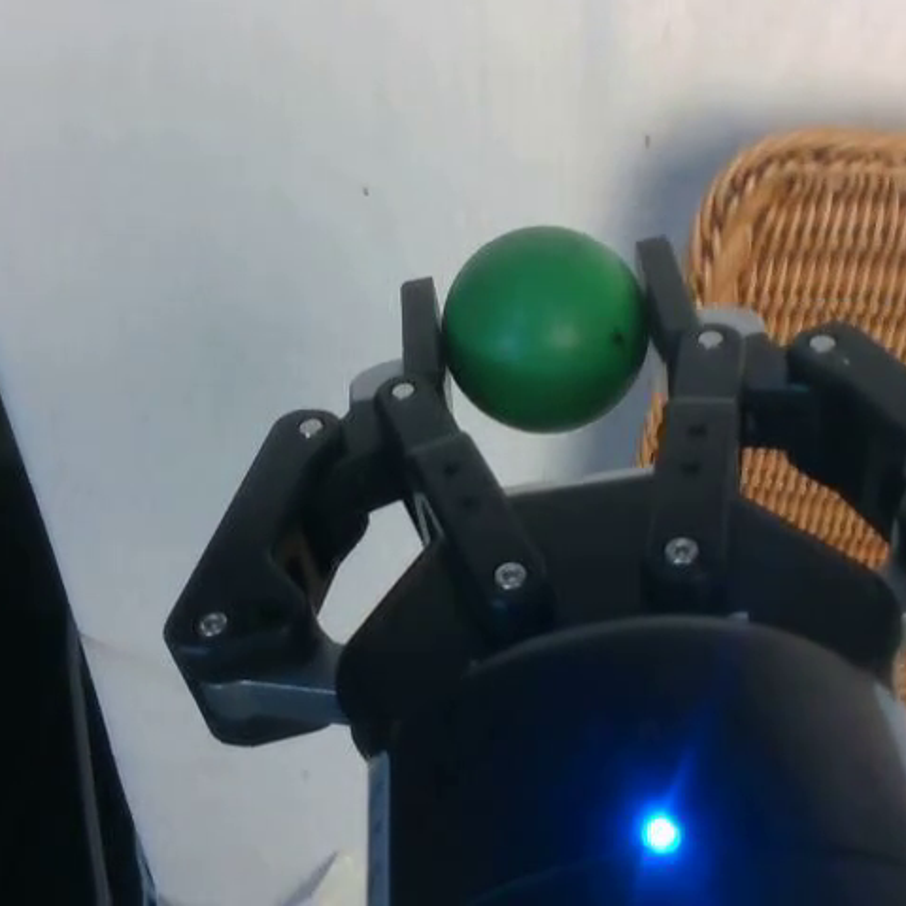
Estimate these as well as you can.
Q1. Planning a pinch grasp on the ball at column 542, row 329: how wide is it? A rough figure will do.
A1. 4 cm.

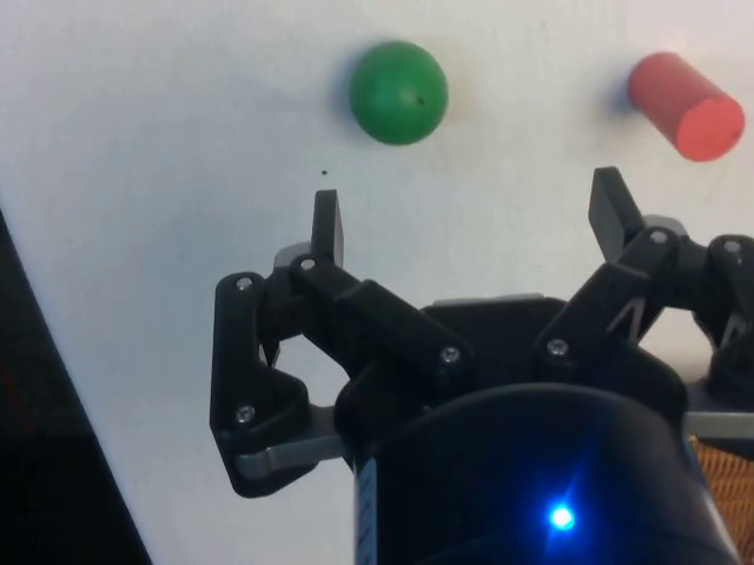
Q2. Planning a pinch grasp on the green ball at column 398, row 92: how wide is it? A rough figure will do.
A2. 4 cm.

